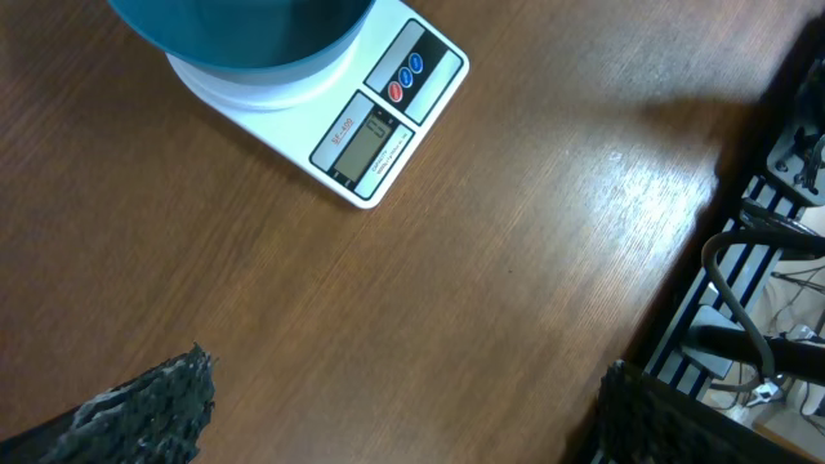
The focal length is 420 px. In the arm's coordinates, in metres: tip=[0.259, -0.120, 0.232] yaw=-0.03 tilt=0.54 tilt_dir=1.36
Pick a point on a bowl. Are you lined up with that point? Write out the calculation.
Bowl: at (245, 26)
Spot straight below the gripper: (379, 296)
Offset right in the image ≈ -0.099 m
Offset up in the image ≈ 0.192 m
Image right, in the arm's axes = (cos(yaw), sin(yaw)) = (cos(-0.03), sin(-0.03)) = (1.000, -0.030)
Image up, in the arm's axes = (-sin(yaw), cos(yaw)) = (0.030, 1.000)
Move = offset right · image right + offset up · image up = -0.099 · (1.000, -0.030) + 0.192 · (0.030, 1.000) = (-0.093, 0.195) m
Target = tip + move = (0.259, -0.120) + (-0.093, 0.195) = (0.166, 0.075) m
Distance to move = √((-0.093)² + 0.195²) = 0.216 m
Lined up (within 0.02 m)? 0.216 ≥ 0.02, so no
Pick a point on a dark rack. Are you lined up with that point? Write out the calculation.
Dark rack: at (761, 258)
Spot straight below the gripper: (379, 296)
Offset right in the image ≈ 0.336 m
Offset up in the image ≈ 0.033 m
Image right, in the arm's axes = (cos(yaw), sin(yaw)) = (cos(-0.03), sin(-0.03)) = (1.000, -0.030)
Image up, in the arm's axes = (-sin(yaw), cos(yaw)) = (0.030, 1.000)
Move = offset right · image right + offset up · image up = 0.336 · (1.000, -0.030) + 0.033 · (0.030, 1.000) = (0.337, 0.023) m
Target = tip + move = (0.259, -0.120) + (0.337, 0.023) = (0.596, -0.097) m
Distance to move = √(0.337² + 0.023²) = 0.338 m
Lined up (within 0.02 m)? 0.338 ≥ 0.02, so no
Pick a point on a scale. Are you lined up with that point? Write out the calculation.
Scale: at (374, 129)
Spot straight below the gripper: (379, 296)
Offset right in the image ≈ -0.006 m
Offset up in the image ≈ 0.130 m
Image right, in the arm's axes = (cos(yaw), sin(yaw)) = (cos(-0.03), sin(-0.03)) = (1.000, -0.030)
Image up, in the arm's axes = (-sin(yaw), cos(yaw)) = (0.030, 1.000)
Move = offset right · image right + offset up · image up = -0.006 · (1.000, -0.030) + 0.130 · (0.030, 1.000) = (-0.002, 0.130) m
Target = tip + move = (0.259, -0.120) + (-0.002, 0.130) = (0.257, 0.010) m
Distance to move = √((-0.002)² + 0.130²) = 0.130 m
Lined up (within 0.02 m)? 0.130 ≥ 0.02, so no
